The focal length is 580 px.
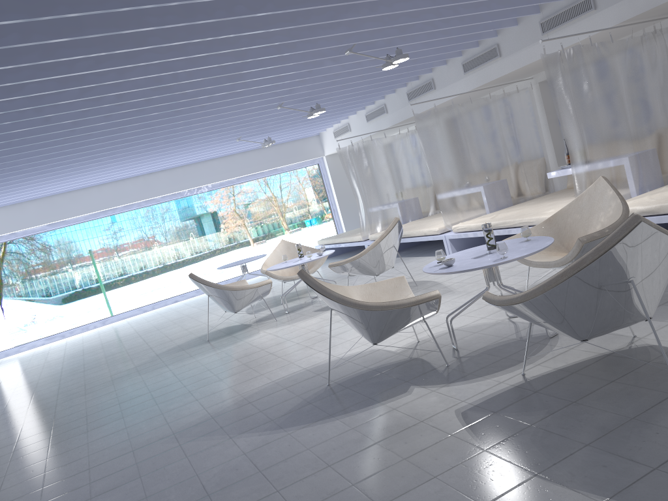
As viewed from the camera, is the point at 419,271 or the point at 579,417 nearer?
the point at 579,417

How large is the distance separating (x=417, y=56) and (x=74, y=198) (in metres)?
6.61

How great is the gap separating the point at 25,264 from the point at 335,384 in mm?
9876

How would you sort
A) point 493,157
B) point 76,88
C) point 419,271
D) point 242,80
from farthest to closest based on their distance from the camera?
point 493,157, point 419,271, point 242,80, point 76,88

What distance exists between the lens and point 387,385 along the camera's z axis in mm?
3376

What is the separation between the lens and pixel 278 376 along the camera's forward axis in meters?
4.17

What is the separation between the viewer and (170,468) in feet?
9.96

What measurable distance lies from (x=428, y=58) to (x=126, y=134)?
385cm

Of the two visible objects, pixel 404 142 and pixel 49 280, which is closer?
pixel 404 142

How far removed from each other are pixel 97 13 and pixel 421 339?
2880 millimetres

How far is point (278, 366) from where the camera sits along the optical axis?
4430 mm

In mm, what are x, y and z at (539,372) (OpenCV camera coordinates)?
(1045, 623, 2947)

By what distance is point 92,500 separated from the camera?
114 inches

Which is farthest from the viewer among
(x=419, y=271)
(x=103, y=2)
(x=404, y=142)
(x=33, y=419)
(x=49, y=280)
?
(x=49, y=280)

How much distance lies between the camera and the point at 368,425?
2885 mm

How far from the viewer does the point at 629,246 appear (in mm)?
2329

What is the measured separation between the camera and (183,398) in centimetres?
429

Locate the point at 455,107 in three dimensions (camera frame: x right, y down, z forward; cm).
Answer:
(155, -183, 741)

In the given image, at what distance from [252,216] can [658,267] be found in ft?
37.2

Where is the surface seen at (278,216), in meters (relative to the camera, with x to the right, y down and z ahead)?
(-1.29, -0.79, 13.54)

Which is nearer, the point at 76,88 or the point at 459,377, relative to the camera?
the point at 459,377

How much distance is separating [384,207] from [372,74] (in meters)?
2.58

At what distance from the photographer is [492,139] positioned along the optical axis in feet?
25.0
